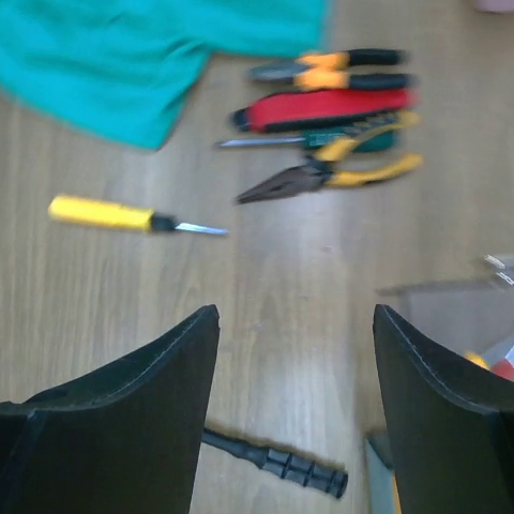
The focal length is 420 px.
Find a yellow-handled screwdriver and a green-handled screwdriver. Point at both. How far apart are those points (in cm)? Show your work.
Yellow-handled screwdriver: at (72, 209), depth ≈ 33.7 cm
Green-handled screwdriver: at (313, 139), depth ≈ 35.5 cm
Gap across the image ≈ 20.4 cm
Depth gap = 35.5 − 33.7 = 1.8 cm
Straight-line distance = √(gap across the image² + depth gap²) = √(20.4² + 1.8²) = 20.5 cm
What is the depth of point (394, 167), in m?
0.372
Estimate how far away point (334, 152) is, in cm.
35.2
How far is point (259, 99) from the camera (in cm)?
37.7
